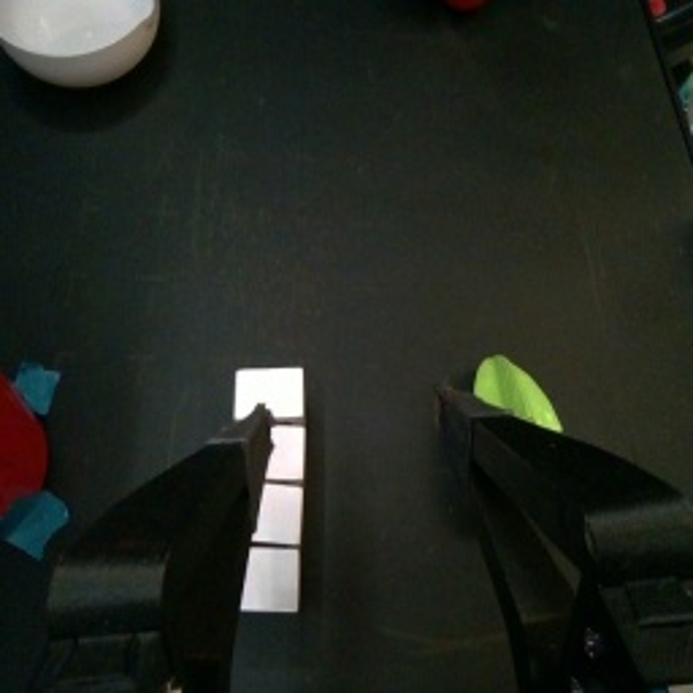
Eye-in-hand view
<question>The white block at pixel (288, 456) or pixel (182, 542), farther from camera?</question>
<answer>The white block at pixel (288, 456)</answer>
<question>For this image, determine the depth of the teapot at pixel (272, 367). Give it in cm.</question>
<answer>Teapot not visible</answer>
